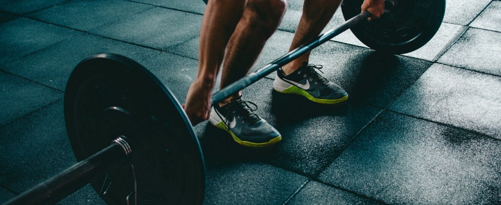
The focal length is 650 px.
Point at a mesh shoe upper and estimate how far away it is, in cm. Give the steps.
Position in the image: (245, 122)
Edge pixels: (215, 104), (274, 137)
Span in pixels = √((274 - 215)² + (137 - 104)²) = 68 px
Actual span ≈ 23.0 cm
Distance from the camera = focal length · actual span / span in pixels = 650 · 23.0 / 68 = 219.9 cm
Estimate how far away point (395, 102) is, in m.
2.40
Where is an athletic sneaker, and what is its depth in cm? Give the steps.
Position in the image: (309, 85)
Edge pixels: (276, 76), (347, 95)
Span in pixels = √((347 - 276)² + (95 - 76)²) = 73 px
Actual span ≈ 27.5 cm
Distance from the camera = focal length · actual span / span in pixels = 650 · 27.5 / 73 = 244.9 cm
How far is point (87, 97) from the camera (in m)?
1.77
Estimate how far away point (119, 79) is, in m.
1.68
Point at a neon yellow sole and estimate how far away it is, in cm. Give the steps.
Position in the image: (310, 96)
Edge pixels: (273, 87), (347, 99)
Span in pixels = √((347 - 273)² + (99 - 87)²) = 75 px
Actual span ≈ 28.2 cm
Distance from the camera = focal length · actual span / span in pixels = 650 · 28.2 / 75 = 244.4 cm
